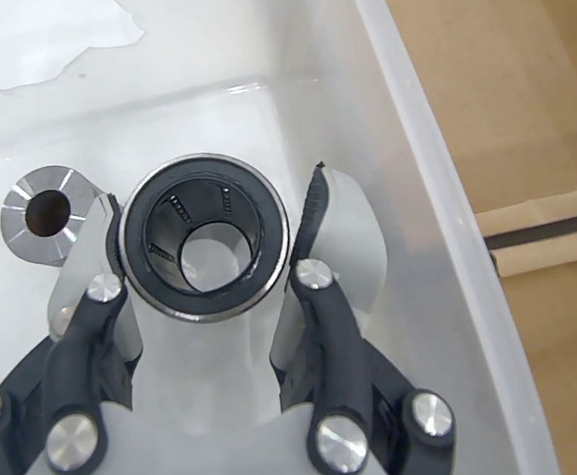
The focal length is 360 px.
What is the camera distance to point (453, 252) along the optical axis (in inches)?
3.30

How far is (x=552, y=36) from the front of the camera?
210mm

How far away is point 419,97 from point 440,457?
7.6cm

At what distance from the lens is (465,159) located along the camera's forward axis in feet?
0.63

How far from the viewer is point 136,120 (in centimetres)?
18.0

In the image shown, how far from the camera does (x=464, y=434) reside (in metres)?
0.10

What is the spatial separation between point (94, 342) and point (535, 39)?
26.6 centimetres

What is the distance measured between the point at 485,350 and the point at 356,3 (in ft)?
0.29

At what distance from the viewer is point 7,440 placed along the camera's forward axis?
0.197 feet

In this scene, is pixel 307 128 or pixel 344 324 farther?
pixel 307 128

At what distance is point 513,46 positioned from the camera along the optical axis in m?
0.21

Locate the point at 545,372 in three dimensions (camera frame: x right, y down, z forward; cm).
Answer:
(11.3, 6.0, 17.8)

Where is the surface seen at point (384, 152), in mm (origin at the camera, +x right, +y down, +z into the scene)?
(26, -23, 100)

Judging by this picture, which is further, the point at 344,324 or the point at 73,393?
the point at 344,324

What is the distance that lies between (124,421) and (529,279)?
0.19 m

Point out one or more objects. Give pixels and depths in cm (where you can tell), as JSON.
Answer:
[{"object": "slotted steel collet", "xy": [46, 215], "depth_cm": 12.5}, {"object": "linear bearing", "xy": [177, 224]}]

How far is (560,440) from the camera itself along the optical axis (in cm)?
17.3

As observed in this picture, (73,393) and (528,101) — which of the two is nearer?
(73,393)
